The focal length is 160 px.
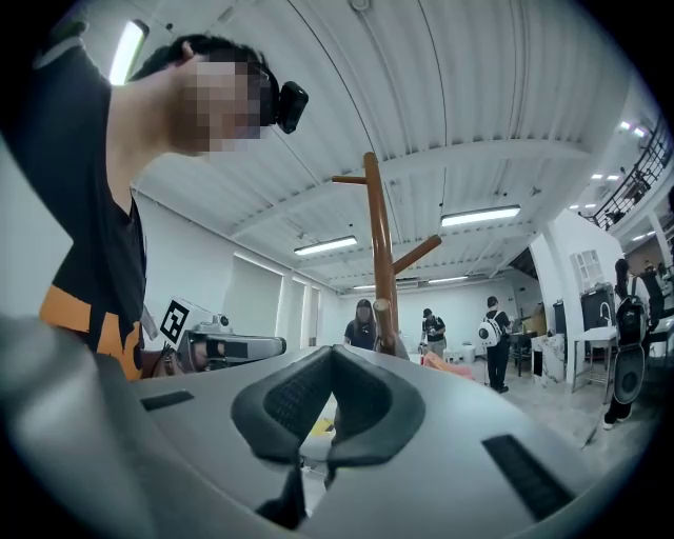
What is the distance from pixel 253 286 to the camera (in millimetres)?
3228

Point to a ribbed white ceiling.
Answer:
[422, 95]

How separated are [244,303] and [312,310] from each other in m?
1.88

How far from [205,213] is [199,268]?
97.6 cm

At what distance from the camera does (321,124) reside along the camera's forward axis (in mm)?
1159

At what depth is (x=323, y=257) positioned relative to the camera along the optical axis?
3.89 metres

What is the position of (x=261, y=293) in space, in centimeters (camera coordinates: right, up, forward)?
(-170.5, -63.8, 340.7)

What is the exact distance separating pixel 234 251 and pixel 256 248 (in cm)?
45.5

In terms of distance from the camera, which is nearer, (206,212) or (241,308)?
(206,212)

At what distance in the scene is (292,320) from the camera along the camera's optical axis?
154.39 inches

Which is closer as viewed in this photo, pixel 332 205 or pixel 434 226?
pixel 332 205

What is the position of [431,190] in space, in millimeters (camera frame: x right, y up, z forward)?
(1266, 1007, 1824)

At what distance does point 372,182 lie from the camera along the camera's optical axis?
1.032ft

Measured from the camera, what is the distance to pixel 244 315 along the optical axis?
9.759 feet

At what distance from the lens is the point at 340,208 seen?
2.28 metres

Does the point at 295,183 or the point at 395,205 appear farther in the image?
the point at 395,205

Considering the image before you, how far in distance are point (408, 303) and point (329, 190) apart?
396.2cm

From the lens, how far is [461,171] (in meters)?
1.46
